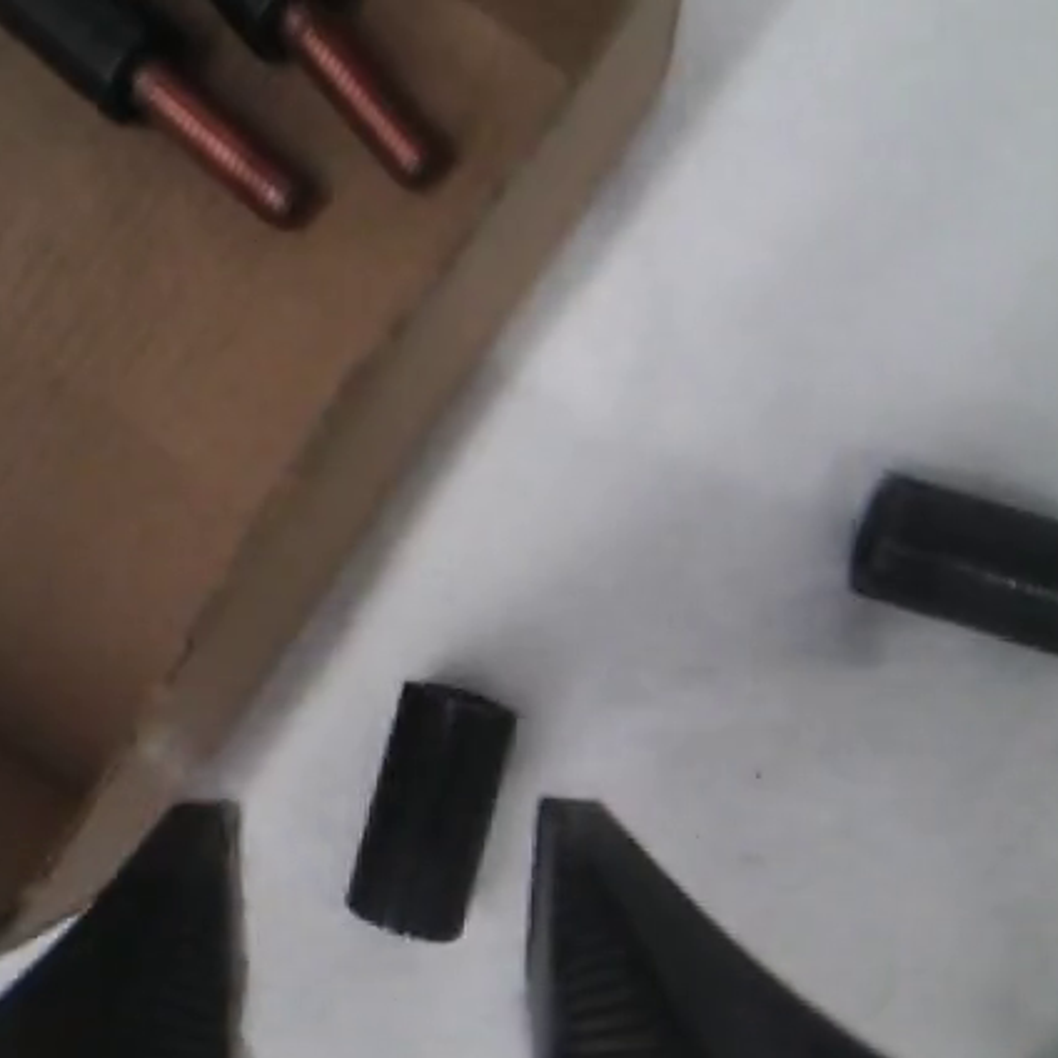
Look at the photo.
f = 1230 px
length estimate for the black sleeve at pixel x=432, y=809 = 35 mm
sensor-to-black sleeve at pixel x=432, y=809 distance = 171 mm
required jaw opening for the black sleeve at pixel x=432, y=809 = 17 mm
